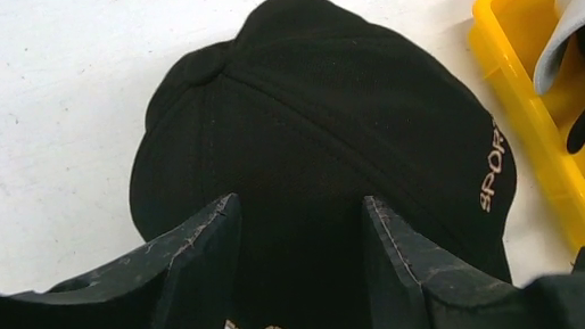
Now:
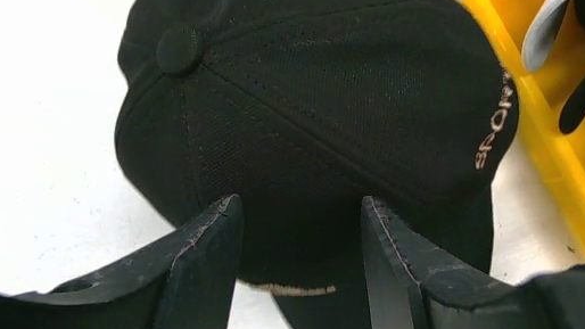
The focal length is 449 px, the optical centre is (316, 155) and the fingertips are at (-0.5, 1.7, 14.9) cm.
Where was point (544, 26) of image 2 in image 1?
[554, 53]
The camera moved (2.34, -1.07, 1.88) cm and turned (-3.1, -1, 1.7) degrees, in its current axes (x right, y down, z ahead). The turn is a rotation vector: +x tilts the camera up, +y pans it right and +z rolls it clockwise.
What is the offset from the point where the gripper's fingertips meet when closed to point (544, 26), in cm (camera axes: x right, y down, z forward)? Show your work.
Match in image 1: (554, 53)
Lens distortion: small
With the camera's turn undone = (554, 53) rotated by (3.1, 1, -1.7) degrees = (564, 19)
Disparity in x = 564 - 544 = 20 px
Pixels from centre = 564 - 316 = 248 px
Depth = (focal length * move right - pixels from centre * move ahead) / disparity = (449 * 2.34 - 248 * 1.88) / 20 = (1050.66 - 466.24) / 20 = 584.42 / 20 = 29.2 cm
Right of the camera ~ 15.0 cm
Down from the camera ~ -8.5 cm
Offset = (right, down, depth) - fingertips = (15.0, -8.5, 29.2) - (-0.5, 1.7, 14.9) = (15.5, -10.2, 14.3) cm
Would closing now pinch that exact spot? no
